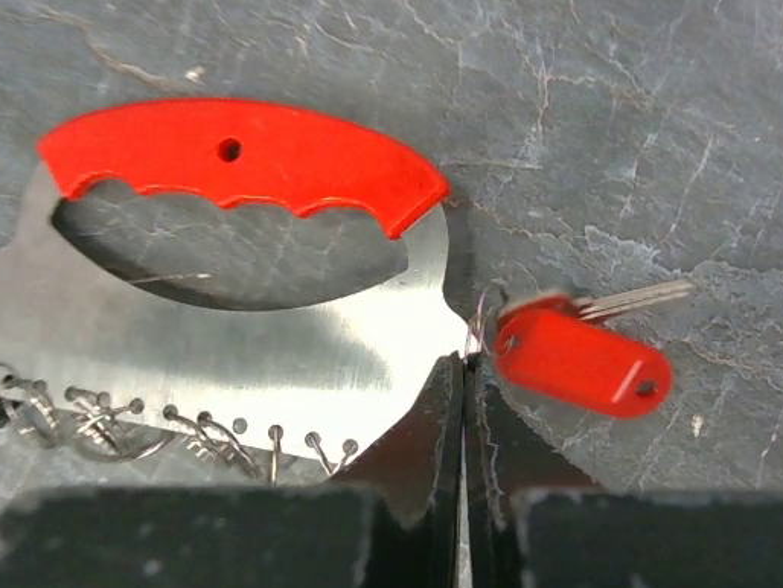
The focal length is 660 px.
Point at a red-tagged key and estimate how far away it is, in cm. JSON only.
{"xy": [562, 357], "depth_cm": 16.5}
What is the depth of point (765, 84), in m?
0.172
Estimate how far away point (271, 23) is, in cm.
18.1
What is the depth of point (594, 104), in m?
0.175
